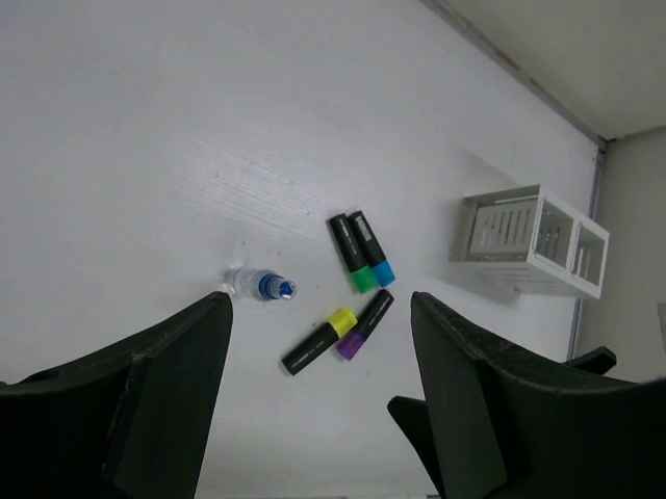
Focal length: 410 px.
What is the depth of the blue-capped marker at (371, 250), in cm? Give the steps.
Actual span ≈ 10.5 cm
Edges: (353, 213), (388, 284)
Apparent span = √((388 - 353)² + (284 - 213)²) = 79 px
Distance from the camera = focal length · actual span / apparent span = 410 · 10.5 / 79 = 54.5 cm
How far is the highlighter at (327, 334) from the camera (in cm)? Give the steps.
Actual span ≈ 10.4 cm
Edges: (287, 368), (352, 313)
Apparent span = √((352 - 287)² + (368 - 313)²) = 85 px
Distance from the camera = focal length · actual span / apparent span = 410 · 10.4 / 85 = 50.2 cm
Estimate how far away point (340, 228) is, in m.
0.506
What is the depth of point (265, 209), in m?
0.469
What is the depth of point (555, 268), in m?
0.539
